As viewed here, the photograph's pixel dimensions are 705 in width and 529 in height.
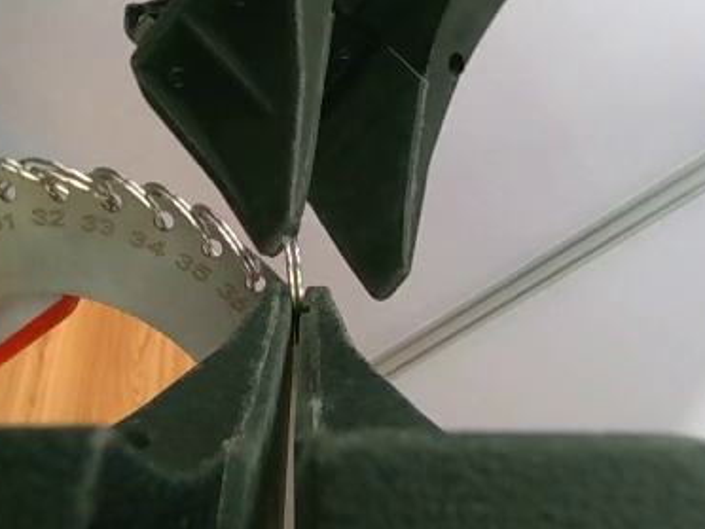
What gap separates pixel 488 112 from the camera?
883 mm

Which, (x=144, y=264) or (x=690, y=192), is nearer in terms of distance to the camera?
(x=144, y=264)

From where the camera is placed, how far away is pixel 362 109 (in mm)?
229

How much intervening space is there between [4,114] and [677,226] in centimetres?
82.7

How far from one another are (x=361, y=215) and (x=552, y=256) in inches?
33.96

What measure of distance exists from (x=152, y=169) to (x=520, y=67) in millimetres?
447

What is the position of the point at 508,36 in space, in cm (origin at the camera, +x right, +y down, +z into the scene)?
(17.7, -25.7, 82.1)

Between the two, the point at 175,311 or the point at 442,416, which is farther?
the point at 442,416

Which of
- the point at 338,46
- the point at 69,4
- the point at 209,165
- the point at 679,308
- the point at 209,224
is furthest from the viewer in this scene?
the point at 679,308

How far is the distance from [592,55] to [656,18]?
0.081 m

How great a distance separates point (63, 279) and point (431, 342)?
0.956m

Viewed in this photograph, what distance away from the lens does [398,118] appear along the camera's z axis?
0.712 feet

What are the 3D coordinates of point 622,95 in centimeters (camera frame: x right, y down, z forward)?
(33.0, -20.7, 89.6)

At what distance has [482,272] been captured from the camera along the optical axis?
1.044 m

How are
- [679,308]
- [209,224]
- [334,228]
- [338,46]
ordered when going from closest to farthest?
[209,224] → [334,228] → [338,46] → [679,308]

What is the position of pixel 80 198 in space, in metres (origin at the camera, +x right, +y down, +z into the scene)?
(-0.054, -0.013, 0.145)

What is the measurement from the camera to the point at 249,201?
7.18 inches

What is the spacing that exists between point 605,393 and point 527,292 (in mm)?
196

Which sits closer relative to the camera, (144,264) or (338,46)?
(144,264)

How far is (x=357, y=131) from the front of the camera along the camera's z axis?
0.746 feet

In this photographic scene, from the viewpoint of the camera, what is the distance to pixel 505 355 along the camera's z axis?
1.009 metres

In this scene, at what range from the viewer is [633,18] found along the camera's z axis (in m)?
0.830

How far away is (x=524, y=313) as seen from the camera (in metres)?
1.029
